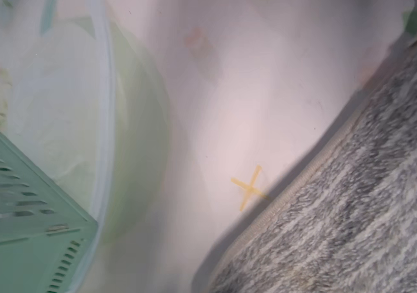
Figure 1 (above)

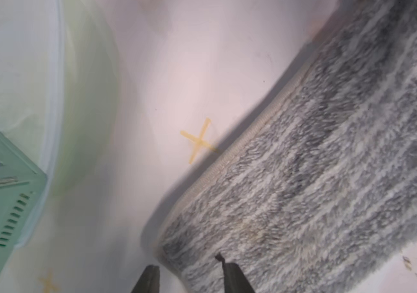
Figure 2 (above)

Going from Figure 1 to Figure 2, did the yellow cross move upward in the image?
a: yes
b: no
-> a
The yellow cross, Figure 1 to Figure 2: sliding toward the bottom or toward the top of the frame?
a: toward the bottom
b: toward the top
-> b
